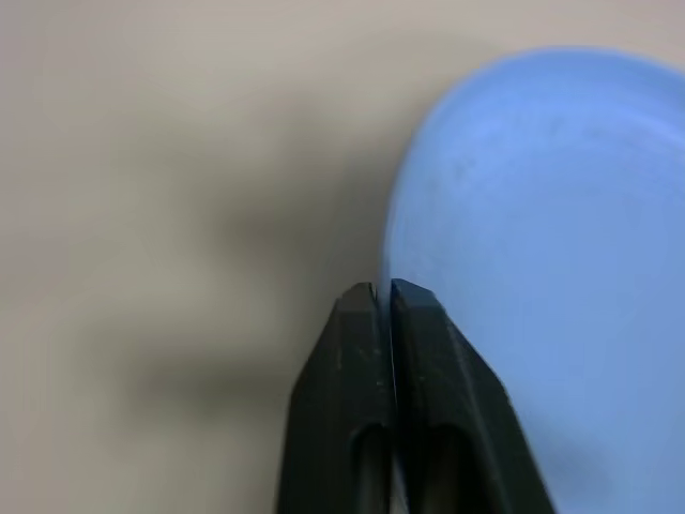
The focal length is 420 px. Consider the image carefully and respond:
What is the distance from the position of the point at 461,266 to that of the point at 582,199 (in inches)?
2.22

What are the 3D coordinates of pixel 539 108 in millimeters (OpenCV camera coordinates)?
(67, -51, 143)

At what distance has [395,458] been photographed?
0.223 ft

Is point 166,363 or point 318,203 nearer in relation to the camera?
point 166,363

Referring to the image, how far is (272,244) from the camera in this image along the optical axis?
0.135m

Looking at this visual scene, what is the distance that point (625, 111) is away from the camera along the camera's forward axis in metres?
0.152

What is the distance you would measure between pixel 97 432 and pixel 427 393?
0.272 ft

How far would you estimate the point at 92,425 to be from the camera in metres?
0.100

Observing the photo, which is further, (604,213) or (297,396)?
(604,213)

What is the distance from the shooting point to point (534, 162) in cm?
13.9

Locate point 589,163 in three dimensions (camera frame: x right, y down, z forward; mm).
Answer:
(86, -33, 146)

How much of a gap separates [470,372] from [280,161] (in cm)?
10.7

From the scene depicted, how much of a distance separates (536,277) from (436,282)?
0.034 m

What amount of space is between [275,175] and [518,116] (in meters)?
0.085

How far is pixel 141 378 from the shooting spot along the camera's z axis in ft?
0.353

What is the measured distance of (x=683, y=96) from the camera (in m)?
0.150

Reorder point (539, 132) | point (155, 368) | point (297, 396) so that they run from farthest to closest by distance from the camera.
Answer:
1. point (539, 132)
2. point (155, 368)
3. point (297, 396)

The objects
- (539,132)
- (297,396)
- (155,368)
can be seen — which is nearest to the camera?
(297,396)

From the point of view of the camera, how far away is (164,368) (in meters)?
0.110

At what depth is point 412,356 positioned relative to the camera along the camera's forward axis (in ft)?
0.227

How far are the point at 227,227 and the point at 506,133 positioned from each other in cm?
9.6

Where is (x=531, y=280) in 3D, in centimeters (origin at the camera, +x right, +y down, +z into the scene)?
(5.7, 0.7, 12.6)

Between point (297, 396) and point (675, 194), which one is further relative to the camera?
point (675, 194)
